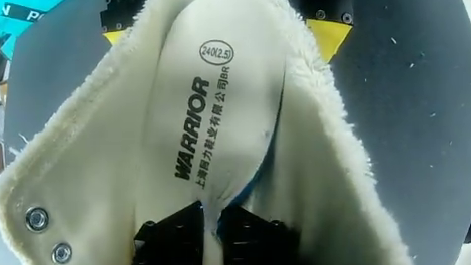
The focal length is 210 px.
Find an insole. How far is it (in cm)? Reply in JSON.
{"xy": [210, 122], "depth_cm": 10.3}
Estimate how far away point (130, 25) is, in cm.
9.0
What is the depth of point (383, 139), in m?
0.09
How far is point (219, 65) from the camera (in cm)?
9.8
